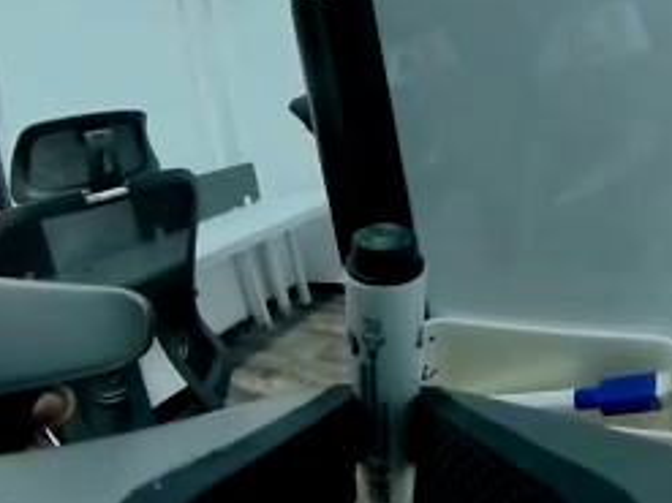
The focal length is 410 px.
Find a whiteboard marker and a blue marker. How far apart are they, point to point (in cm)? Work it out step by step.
Whiteboard marker: pixel (387, 379), depth: about 9.4 cm
Blue marker: pixel (618, 398), depth: about 13.7 cm
Difference across the image: about 9.5 cm
Depth difference = 13.7 - 9.4 = 4.3 cm
Straight-line distance = sqrt(difference across the image^2 + depth difference^2) = sqrt(9.5^2 + 4.3^2) = 10.4 cm
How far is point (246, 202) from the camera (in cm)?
241.9
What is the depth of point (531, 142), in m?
0.155
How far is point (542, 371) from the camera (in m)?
0.173
